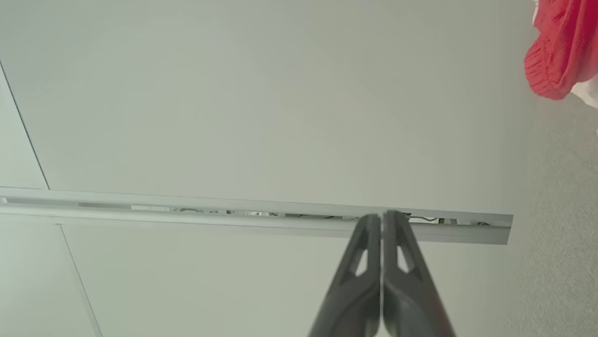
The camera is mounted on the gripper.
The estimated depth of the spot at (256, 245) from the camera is 0.862m.
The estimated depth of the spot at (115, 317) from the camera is 1.014m.
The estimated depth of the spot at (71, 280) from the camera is 0.987m.
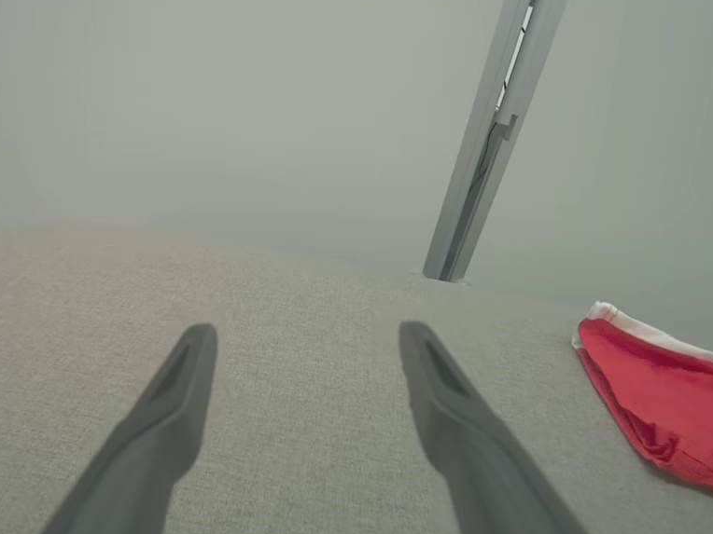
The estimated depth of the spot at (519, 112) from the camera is 0.676m.
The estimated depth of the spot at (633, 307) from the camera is 0.776m.
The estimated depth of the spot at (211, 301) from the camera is 0.341m.
